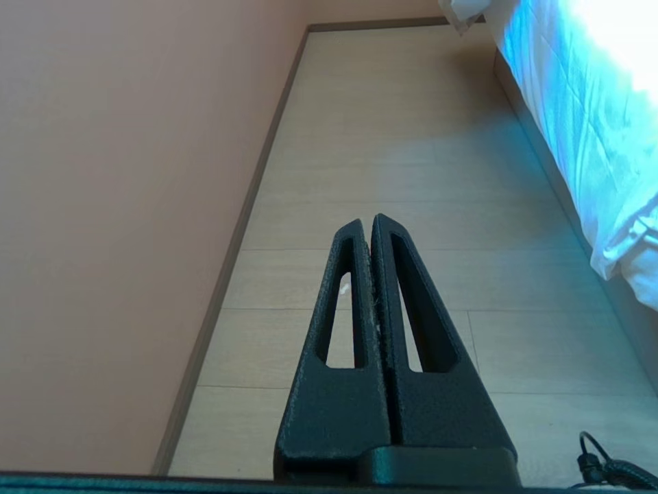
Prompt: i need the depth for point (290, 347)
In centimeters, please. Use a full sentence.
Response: Point (290, 347) appears at a camera distance of 94.5 cm.

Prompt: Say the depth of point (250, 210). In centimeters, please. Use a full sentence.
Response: The range from the camera to point (250, 210) is 128.5 cm.

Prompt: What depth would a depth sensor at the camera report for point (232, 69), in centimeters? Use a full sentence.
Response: Relative to the camera, point (232, 69) sits at a depth of 116.7 cm.

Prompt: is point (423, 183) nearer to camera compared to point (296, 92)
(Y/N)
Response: Y

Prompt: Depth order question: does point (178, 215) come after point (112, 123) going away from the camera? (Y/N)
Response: Y

